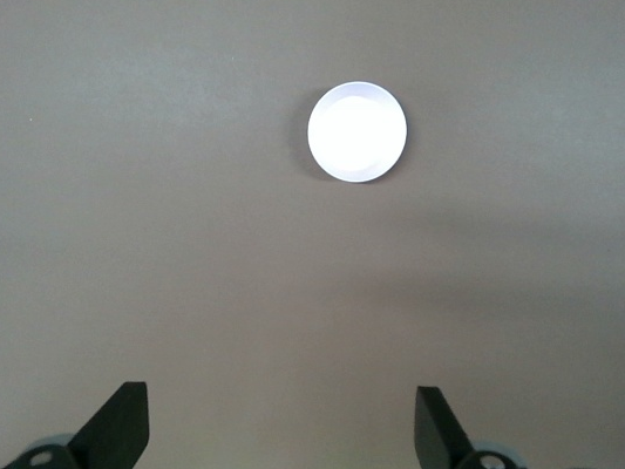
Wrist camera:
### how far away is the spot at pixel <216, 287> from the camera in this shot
Approx. 64 cm.

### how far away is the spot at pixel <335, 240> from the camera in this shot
Approx. 63 cm.

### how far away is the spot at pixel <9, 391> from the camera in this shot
Approx. 68 cm.

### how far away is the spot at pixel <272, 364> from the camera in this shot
Approx. 66 cm.

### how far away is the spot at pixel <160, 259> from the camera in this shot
Approx. 64 cm.

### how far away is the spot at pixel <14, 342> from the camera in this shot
Approx. 67 cm.

